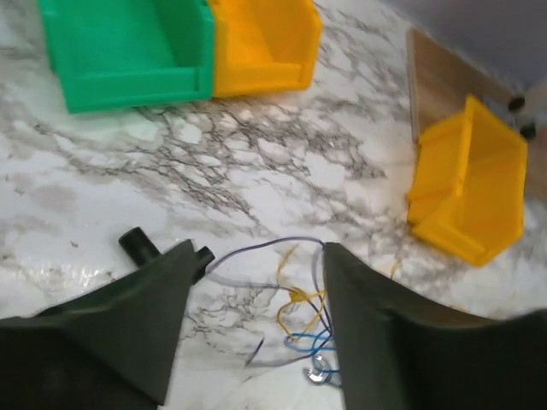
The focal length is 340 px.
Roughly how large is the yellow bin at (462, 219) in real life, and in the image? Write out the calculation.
Real size ≈ 19.9 cm
Edges: (462, 257), (471, 97)
Size in pixels = sqrt((471 - 462)^2 + (257 - 97)^2) = 160 px
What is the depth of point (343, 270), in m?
0.121
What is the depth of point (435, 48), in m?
0.569
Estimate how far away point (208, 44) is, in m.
0.279
